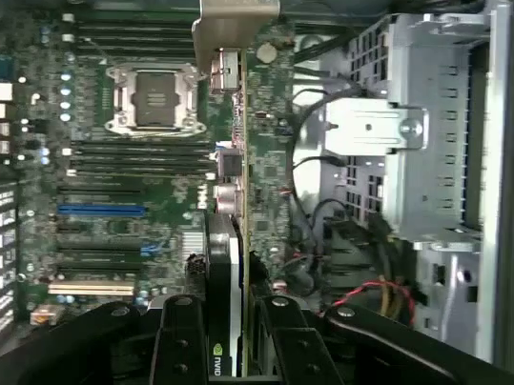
the silver bracket at 362,127 how wide
I need it in centimetres. Answer in JSON.
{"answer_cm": 4.8}
Let me know the length of the silver bracket at 362,127. I need it in centimetres. Answer in JSON.
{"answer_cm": 8.6}
Report the depth value at the silver bracket at 362,127. I need it in centimetres. Answer in JSON.
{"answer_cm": 31.6}
